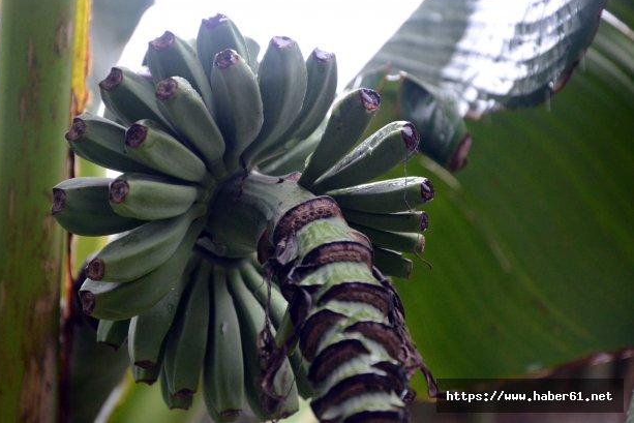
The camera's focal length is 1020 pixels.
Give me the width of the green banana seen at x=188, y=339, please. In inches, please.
approximately 1.2 inches
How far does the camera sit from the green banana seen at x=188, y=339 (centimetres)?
approximately 80.7 centimetres
